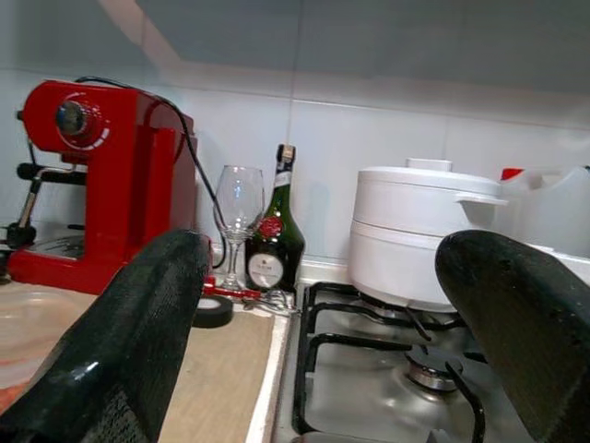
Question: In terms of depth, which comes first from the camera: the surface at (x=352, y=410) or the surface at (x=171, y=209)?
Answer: The surface at (x=352, y=410) is the nearer one.

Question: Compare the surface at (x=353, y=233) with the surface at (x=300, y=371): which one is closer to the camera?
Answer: That would be the surface at (x=300, y=371).

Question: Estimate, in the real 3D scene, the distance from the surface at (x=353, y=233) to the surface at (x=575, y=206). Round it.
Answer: 12 inches or so.

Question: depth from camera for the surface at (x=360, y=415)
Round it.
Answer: Around 11 inches.

